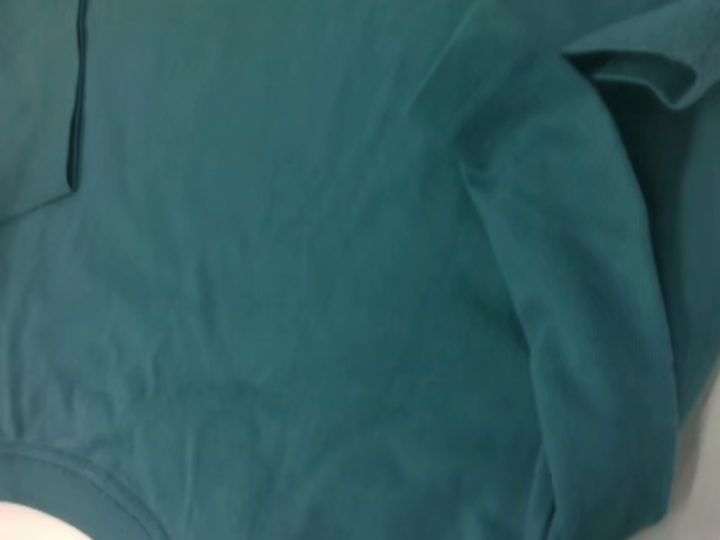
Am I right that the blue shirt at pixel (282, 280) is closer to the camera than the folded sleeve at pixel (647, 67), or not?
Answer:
no
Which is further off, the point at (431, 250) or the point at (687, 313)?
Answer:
The point at (431, 250), by depth.
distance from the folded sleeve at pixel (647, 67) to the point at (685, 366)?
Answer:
approx 8 centimeters
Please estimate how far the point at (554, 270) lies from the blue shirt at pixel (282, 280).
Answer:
roughly 11 centimeters
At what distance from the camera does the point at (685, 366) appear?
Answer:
It's about 19 centimeters away.
